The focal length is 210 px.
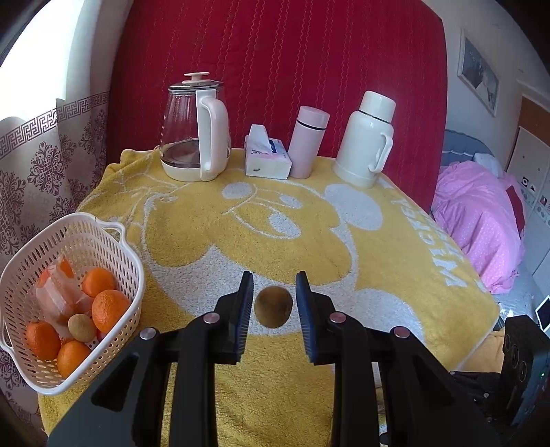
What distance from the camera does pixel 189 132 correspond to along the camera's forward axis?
339 millimetres

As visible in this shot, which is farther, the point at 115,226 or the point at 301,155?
the point at 301,155

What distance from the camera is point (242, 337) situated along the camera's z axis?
3.06 inches

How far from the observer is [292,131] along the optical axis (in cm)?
78.3

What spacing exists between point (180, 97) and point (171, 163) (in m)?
0.126

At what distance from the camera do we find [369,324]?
0.215 m

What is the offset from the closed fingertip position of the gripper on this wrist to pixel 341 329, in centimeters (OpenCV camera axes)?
(2.6, 0.5, -5.9)

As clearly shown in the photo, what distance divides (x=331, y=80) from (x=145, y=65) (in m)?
0.761

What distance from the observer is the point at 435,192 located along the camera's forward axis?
113.9 cm

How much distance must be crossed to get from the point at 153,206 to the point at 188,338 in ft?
0.919

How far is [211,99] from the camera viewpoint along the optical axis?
0.285 meters

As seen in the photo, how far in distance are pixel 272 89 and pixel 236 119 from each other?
0.183 m

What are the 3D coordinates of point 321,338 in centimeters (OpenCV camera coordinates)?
(1.8, 4.3, 7.1)

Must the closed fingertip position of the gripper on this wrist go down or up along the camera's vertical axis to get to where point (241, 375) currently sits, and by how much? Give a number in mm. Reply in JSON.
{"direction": "down", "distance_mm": 100}

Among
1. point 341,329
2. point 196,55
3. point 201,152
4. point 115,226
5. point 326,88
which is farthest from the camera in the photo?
point 326,88

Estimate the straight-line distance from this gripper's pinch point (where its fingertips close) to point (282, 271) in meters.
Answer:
0.131

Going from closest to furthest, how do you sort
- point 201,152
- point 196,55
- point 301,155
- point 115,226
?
point 115,226
point 201,152
point 301,155
point 196,55

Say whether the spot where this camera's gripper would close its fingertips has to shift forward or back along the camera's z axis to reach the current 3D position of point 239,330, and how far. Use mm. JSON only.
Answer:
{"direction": "back", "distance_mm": 54}

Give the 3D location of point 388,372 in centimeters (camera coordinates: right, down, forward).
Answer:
(4.2, 5.4, 5.5)

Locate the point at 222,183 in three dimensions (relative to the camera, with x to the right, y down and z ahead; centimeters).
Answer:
(-9.8, -8.2, 39.7)

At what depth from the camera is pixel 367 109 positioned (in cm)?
41.8

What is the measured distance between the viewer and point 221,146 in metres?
0.313

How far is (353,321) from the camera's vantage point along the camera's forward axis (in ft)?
0.246

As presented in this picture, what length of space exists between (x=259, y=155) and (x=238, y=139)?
1.343 feet

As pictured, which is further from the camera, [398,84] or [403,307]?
[398,84]

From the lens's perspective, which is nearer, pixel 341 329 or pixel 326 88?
pixel 341 329

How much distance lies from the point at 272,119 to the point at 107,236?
2.419ft
